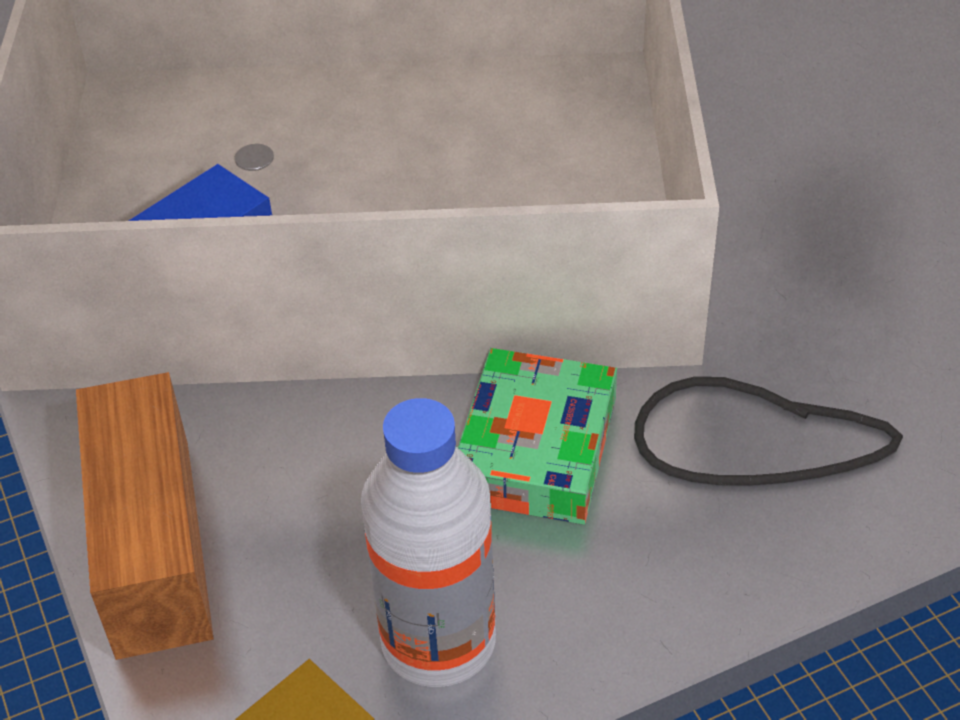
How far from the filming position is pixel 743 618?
0.773m

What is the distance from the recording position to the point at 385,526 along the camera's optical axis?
0.672 m

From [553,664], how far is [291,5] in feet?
1.679

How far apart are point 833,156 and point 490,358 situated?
11.73 inches

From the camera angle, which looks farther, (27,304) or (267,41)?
(267,41)

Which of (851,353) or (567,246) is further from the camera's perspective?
(851,353)

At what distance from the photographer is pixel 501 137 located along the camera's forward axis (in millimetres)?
1027

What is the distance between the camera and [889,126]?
1027 mm

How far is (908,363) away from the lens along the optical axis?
0.884m

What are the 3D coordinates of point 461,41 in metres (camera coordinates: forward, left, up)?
(1.076, 0.013, 0.220)

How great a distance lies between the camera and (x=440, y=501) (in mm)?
663

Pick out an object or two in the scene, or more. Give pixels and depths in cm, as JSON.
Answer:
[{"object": "box", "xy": [540, 432], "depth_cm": 82.2}, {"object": "block", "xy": [141, 517], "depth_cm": 75.4}]

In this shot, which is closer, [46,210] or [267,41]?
[46,210]

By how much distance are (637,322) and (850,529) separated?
160mm

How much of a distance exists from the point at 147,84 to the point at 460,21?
220mm

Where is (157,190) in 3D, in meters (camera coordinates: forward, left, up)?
(1.001, 0.207, 0.109)

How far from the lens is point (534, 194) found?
988 millimetres

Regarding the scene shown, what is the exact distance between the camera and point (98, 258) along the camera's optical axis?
81.7 cm
